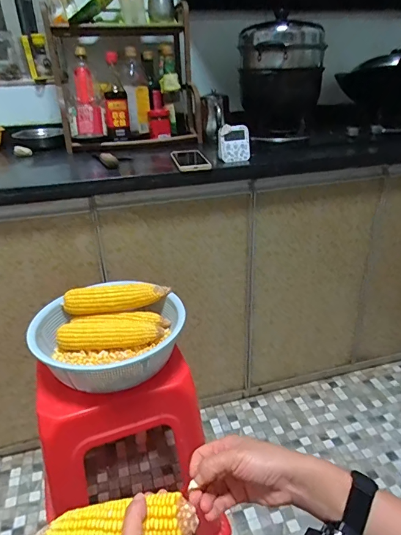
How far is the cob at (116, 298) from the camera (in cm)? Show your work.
Opposite edges: (63, 303), (170, 290)
Physical size ~ 22.9 cm
Size in pixels = sqrt((170 - 63)**2 + (303 - 290)**2) = 108 px
Focal length ~ 380 px
Depth = focal length * physical size / size in pixels = 380 * 22.9 / 108 = 80.6 cm
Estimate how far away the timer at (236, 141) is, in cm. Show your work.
Opposite edges: (234, 125), (234, 164)
Physical size ~ 9.6 cm
Size in pixels = 164 - 125 = 39 px
Depth = focal length * physical size / size in pixels = 380 * 9.6 / 39 = 93.5 cm
